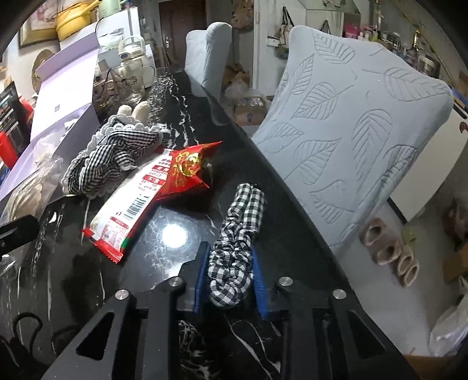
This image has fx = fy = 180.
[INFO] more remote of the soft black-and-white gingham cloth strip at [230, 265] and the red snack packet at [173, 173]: the red snack packet
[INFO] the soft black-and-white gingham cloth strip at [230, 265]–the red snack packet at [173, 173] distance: 9cm
